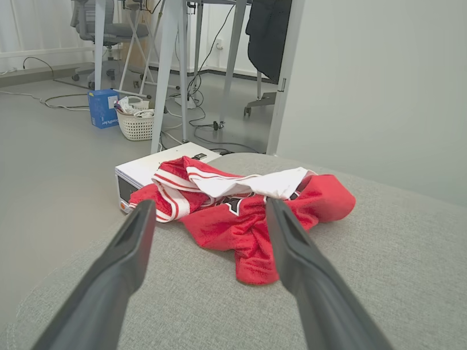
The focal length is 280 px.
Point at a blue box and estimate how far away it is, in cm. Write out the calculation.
Position in the image: (101, 97)
Edges: (102, 89), (105, 127)
Size in the image = √((105 - 102)² + (127 - 89)²) = 38 px
Real size ≈ 21.0 cm
Depth = focal length · real size / size in the image = 280 · 21.0 / 38 = 154.7 cm
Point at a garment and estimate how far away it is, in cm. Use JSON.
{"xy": [211, 197], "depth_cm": 33.0}
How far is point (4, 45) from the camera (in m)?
2.295
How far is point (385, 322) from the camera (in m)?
0.235
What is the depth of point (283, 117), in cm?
75.9
